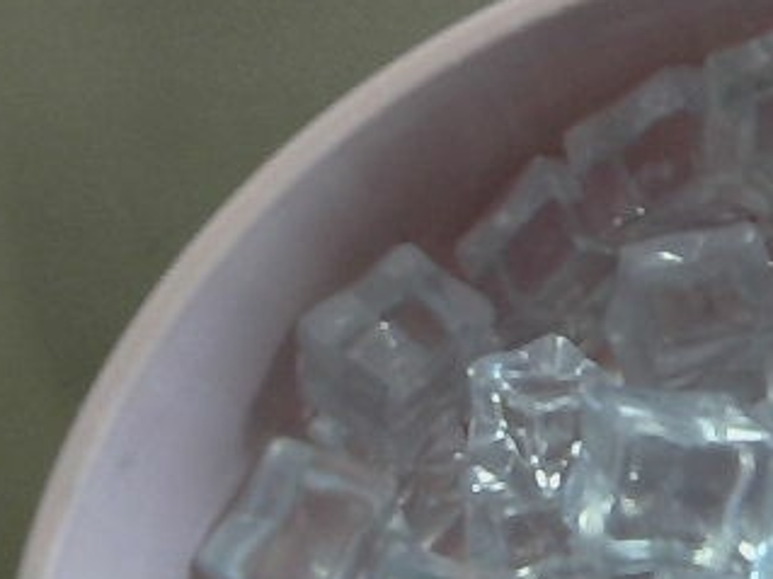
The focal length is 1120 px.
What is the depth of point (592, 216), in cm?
17.1
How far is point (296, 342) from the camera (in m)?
0.168
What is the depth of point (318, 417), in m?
0.176
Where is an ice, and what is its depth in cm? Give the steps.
Location: (699, 299)
Endpoints: (686, 387), (710, 229)
Span in the image = sqrt((710 - 686)^2 + (387 - 229)^2) = 160 px
True span ≈ 2.4 cm
Distance = focal length * true span / span in the image = 1120 * 2.4 / 160 = 16.8 cm
